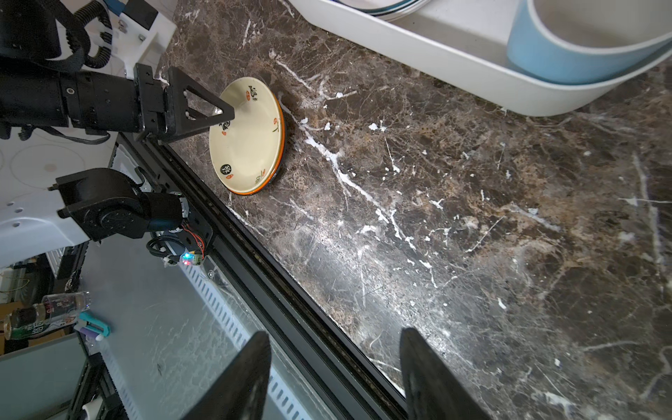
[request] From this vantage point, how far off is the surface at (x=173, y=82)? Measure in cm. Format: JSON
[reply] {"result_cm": 25.8}
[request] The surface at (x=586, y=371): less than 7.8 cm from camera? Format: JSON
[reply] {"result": false}
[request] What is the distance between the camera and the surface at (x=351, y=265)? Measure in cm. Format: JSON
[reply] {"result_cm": 29.1}
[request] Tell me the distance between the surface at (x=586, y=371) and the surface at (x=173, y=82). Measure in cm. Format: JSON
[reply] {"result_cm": 46.9}
